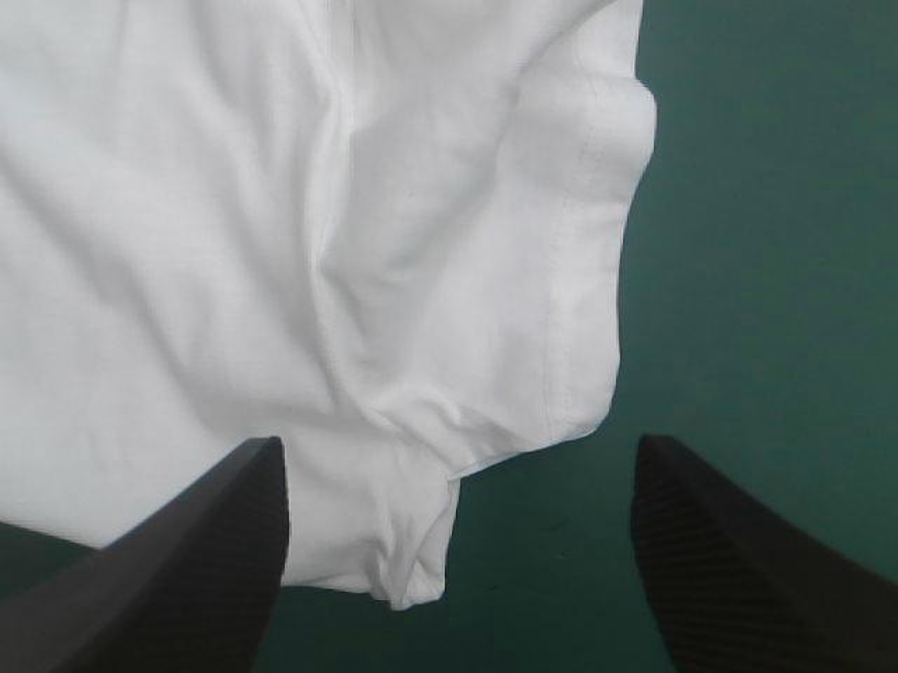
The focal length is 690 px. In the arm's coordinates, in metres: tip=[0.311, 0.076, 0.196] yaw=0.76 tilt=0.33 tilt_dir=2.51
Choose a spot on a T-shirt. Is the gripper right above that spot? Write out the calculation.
T-shirt: pixel (281, 212)
Spot straight below the gripper: (470, 389)
Error right in the picture ≈ -0.065 m
Error up in the picture ≈ 0.058 m
Picture right, in the arm's axes = (cos(yaw), sin(yaw)) = (cos(0.76), sin(0.76)) = (0.725, 0.689)
Picture up, in the arm's axes = (-sin(yaw), cos(yaw)) = (-0.689, 0.725)
Move = error right × picture right + error up × picture up = -0.065 × (0.725, 0.689) + 0.058 × (-0.689, 0.725) = (-0.087, -0.003) m
Goal = tip + move = (0.311, 0.076) + (-0.087, -0.003) = (0.224, 0.073) m
Distance to move = √((-0.087)² + (-0.003)²) = 0.087 m
Lined up (within 0.02 m)? 0.087 ≥ 0.02, so no
